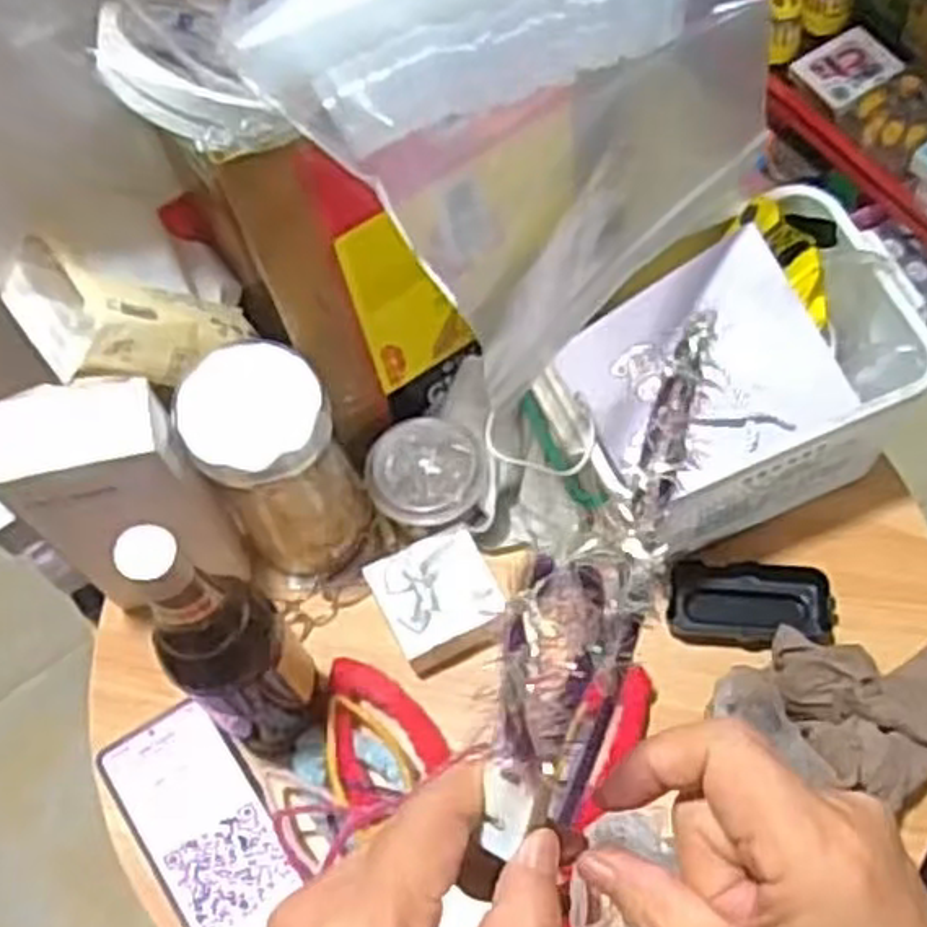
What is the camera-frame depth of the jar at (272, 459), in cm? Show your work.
Edge pixels: (211, 352), (350, 562)
Real size parallel to the image plane ≈ 15.9 cm
Size in the image = √((350 − 211)² + (562 − 352)²) = 252 px
Focal length ≈ 1060 px
Distance = focal length × real size / size in the image = 1060 × 15.9 / 252 = 66.9 cm
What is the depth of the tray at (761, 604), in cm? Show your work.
Edge pixels: (668, 600), (836, 615)
Real size parallel to the image plane ≈ 11.4 cm
Size in the image = √((836 − 668)² + (615 − 600)²) = 169 px
Distance = focal length × real size / size in the image = 1060 × 11.4 / 169 = 71.5 cm
